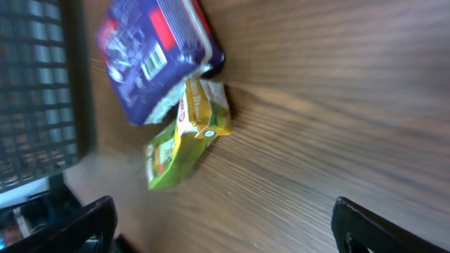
[request] How far ahead of the fingertips is the green-and-yellow cardboard drink carton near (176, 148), measured along the gripper's pointing direction, in cm? Just the number.
[reply] 10.0
[request] How far to the left or right of where the gripper is pointing is the green-and-yellow cardboard drink carton, in cm? Just the number. Count left as positive.
[reply] 4.1
